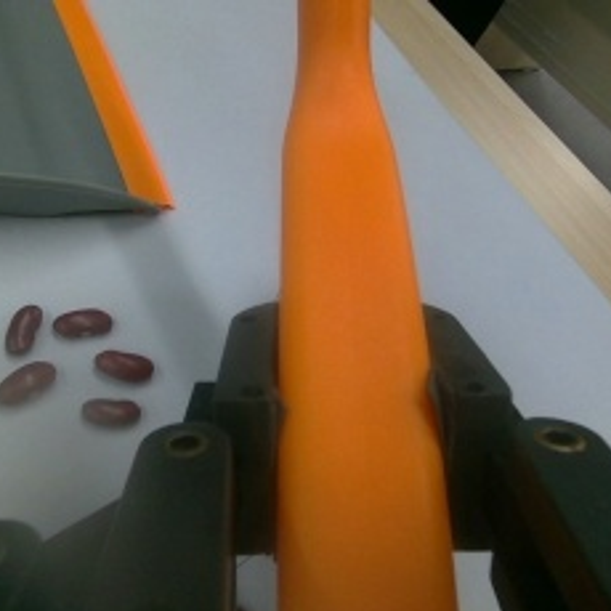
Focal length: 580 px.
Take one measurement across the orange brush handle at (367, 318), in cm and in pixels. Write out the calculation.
True span ≈ 2.1 cm
Opposite edges: (279, 322), (420, 317)
Span in the image = √((420 - 279)² + (322 - 317)²) = 141 px
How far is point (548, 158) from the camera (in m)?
0.33
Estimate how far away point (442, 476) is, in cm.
7.6
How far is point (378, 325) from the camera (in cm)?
8.5
